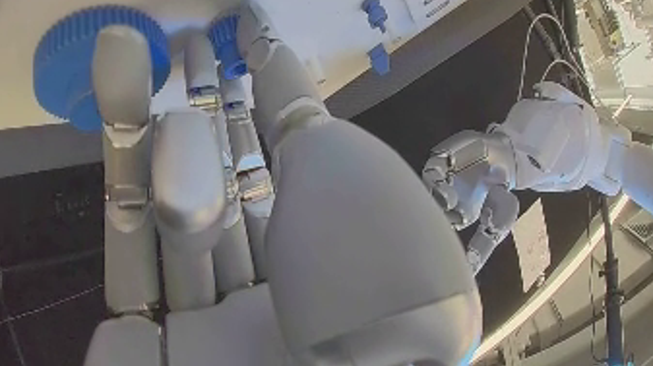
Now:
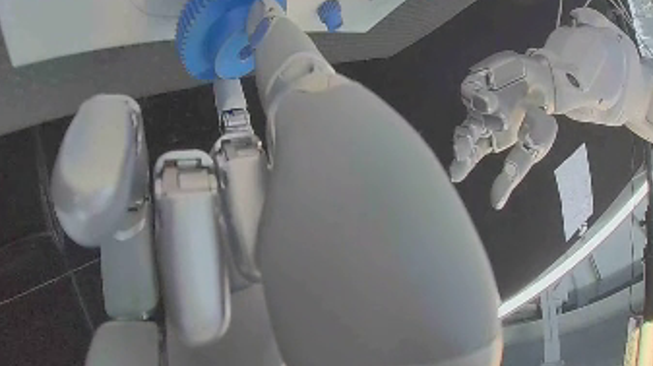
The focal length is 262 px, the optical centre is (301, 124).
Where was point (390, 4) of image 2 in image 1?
[340, 82]
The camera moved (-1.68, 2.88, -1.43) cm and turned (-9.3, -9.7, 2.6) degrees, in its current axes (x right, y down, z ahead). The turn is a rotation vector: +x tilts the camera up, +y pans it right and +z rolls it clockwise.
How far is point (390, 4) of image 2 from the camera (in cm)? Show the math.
Same point in image 1: (340, 82)
Lens distortion: too large to triangulate
Depth ≈ 32.6 cm
